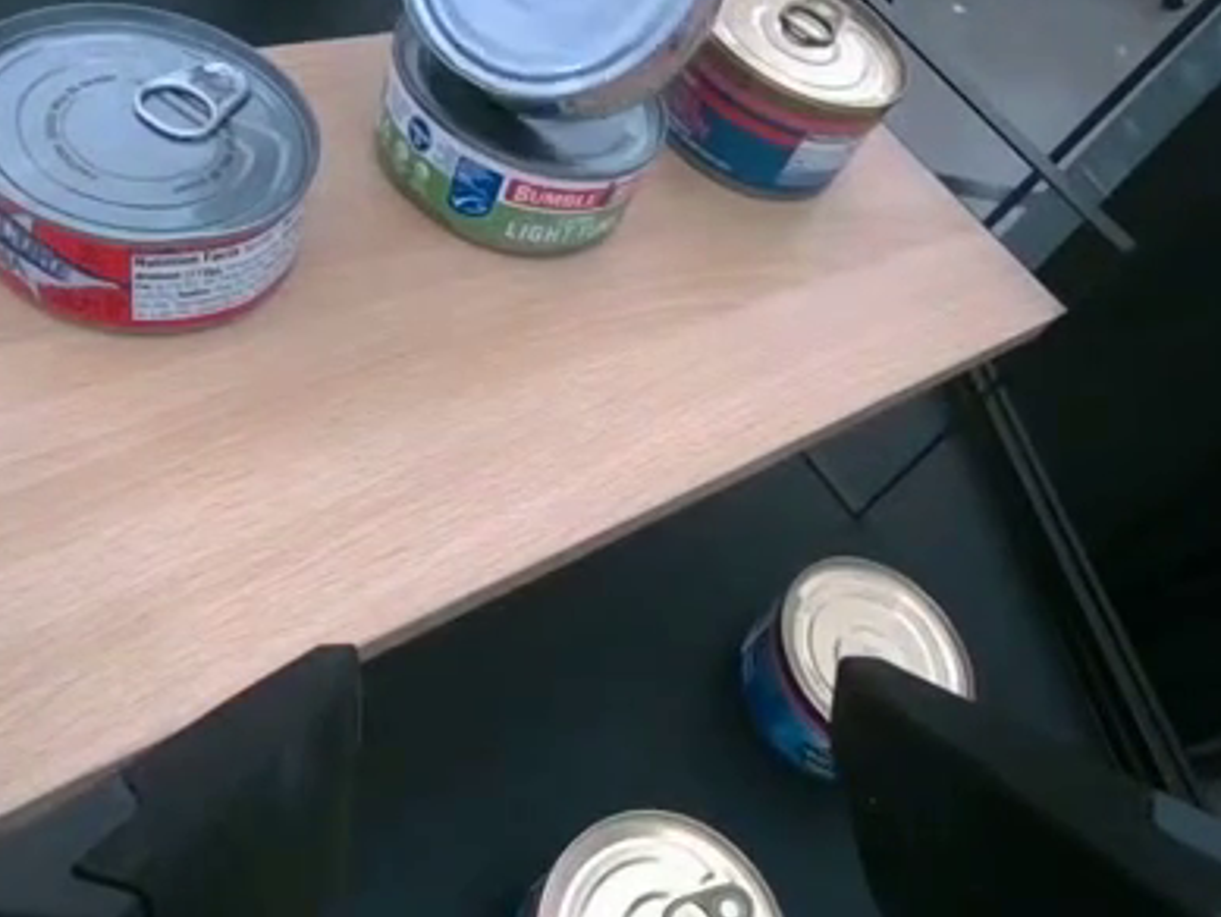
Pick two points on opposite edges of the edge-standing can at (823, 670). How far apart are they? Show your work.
Physical size ~ 9.2 cm
Edge pixels: (750, 714), (936, 604)
Size in pixels = sqrt((936 - 750)**2 + (714 - 604)**2) = 216 px
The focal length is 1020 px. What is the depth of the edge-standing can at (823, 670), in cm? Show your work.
Depth = focal length * physical size / size in pixels = 1020 * 9.2 / 216 = 43.4 cm
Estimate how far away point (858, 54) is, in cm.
35.7
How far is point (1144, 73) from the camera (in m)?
1.300
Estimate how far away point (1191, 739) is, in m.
1.293
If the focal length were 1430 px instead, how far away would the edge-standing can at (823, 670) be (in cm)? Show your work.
Depth = focal length * physical size / size in pixels = 1430 * 9.2 / 216 = 60.9 cm
